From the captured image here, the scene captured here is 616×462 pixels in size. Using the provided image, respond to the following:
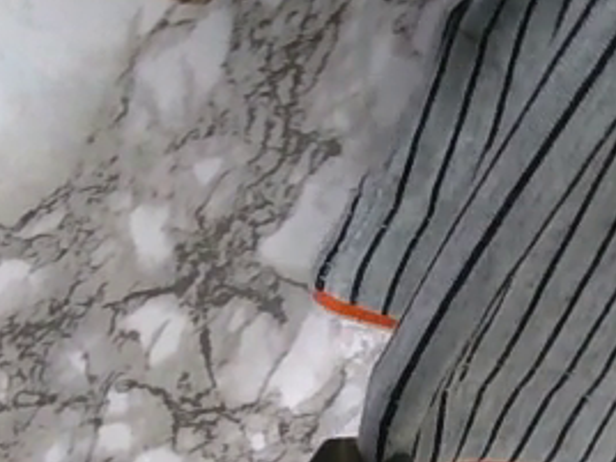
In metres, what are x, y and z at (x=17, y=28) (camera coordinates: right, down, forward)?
(-0.067, -0.046, 0.227)

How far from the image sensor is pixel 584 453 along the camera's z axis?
0.630 feet

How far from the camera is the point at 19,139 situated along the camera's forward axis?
234 mm

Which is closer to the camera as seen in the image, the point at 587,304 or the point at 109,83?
the point at 587,304

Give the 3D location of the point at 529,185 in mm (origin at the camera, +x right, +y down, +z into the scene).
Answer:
(45, -9, 181)

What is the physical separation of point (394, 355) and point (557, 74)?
0.211ft

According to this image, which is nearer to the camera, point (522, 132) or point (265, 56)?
point (522, 132)

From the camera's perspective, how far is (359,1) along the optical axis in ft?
0.638

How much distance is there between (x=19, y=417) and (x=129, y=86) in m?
0.100

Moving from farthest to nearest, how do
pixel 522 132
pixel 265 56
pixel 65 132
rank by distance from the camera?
pixel 65 132 > pixel 265 56 > pixel 522 132

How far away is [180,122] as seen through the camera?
21.6 centimetres

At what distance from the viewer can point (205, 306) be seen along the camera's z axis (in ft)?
0.736

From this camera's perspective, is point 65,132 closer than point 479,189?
No

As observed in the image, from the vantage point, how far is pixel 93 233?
0.761 feet

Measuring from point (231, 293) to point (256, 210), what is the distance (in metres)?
0.022

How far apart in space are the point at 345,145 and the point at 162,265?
2.25 inches

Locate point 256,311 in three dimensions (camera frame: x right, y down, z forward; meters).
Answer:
(-0.012, 0.020, 0.219)

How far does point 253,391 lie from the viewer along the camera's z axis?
22.4 cm

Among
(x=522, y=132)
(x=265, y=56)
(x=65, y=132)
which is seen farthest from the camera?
(x=65, y=132)

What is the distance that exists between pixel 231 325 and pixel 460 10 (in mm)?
91

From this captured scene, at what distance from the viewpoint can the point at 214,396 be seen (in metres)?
0.229

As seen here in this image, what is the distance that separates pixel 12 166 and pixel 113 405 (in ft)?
0.215

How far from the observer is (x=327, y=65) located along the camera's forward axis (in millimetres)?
200
